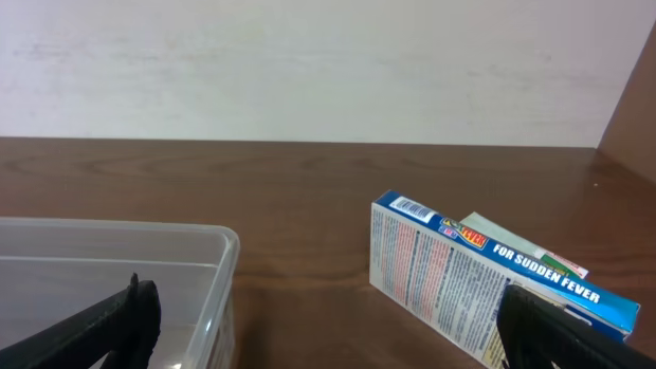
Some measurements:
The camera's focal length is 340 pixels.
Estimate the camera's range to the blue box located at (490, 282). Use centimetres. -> ~22.3 centimetres
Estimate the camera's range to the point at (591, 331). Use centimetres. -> ~6.8 centimetres
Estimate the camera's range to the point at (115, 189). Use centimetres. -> ~46.1 centimetres
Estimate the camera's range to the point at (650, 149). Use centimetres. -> ~54.2 centimetres
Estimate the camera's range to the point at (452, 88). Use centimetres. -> ~57.1 centimetres
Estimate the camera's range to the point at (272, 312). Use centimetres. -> ~29.8 centimetres
